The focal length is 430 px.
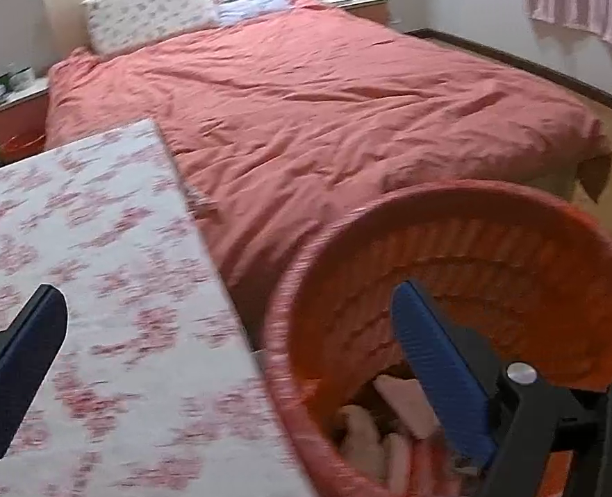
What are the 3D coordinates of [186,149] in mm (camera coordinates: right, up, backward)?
(-275, 227, -947)

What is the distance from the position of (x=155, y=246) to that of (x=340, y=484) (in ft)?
0.735

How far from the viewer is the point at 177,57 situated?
1694 millimetres

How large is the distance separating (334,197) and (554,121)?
0.632 meters

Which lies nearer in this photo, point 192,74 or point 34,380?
point 34,380

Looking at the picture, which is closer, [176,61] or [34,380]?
[34,380]

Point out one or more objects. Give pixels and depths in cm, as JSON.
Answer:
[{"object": "round orange plastic basket", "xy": [512, 223], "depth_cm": 34.4}]

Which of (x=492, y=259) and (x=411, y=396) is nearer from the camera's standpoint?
(x=492, y=259)

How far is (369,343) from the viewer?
0.415m

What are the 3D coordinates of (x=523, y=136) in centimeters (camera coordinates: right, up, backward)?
(50.8, 22.9, -87.2)

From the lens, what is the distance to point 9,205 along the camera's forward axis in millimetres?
384

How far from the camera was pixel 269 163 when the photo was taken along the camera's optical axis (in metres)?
0.876

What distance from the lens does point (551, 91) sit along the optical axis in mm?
1018

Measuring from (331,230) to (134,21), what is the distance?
202.8 cm

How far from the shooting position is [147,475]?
7.26 inches

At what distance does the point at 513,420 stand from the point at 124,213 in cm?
35.6

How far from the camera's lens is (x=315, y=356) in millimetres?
314

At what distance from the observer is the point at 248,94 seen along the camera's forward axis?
1239mm
